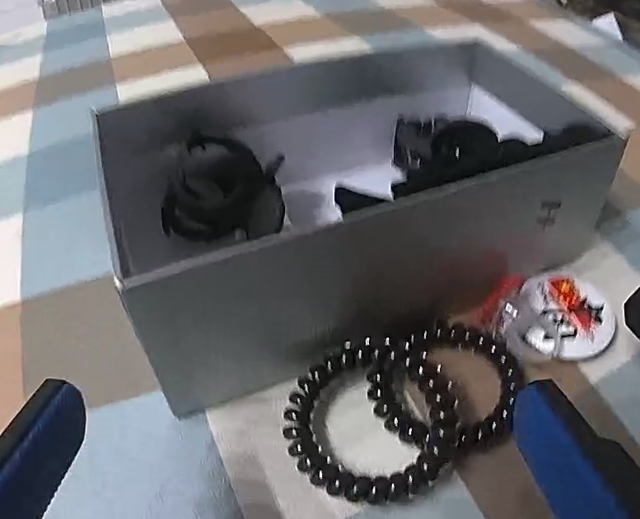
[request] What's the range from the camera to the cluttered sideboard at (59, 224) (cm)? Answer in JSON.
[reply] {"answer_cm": null}
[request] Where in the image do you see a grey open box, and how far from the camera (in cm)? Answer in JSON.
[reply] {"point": [380, 274], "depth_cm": 15}
